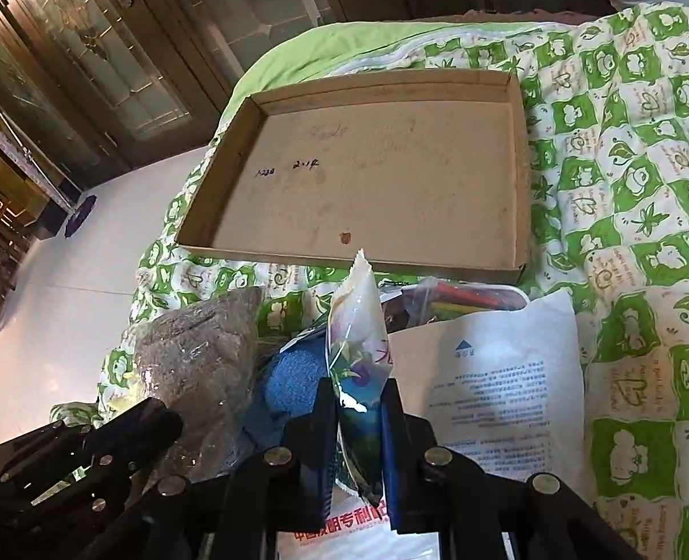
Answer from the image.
Input: What is the depth value of point (x=159, y=102)? Use centimetres. Just the number.
Output: 126.8
Input: Does the camera see the flat printed sachet at (x=356, y=322) from a shorter distance than the white printed bag at (x=499, y=385)?
Output: yes
Input: From the camera, how far is point (x=469, y=505)? Use centimetres. Just the number.
Output: 5.7
Input: Which is nearer in depth, point (x=327, y=237) or point (x=118, y=458)?
Output: point (x=118, y=458)
Input: Tell me the distance between the camera and point (x=122, y=298). Use centimetres. Just the number.
Output: 114.1
Input: How far away from the viewer does point (x=255, y=479) sit? Use centimetres. Just the number.
Output: 6.8
Input: Let me know whether point (x=616, y=187) is farther from the camera than 30 centimetres.
Output: no
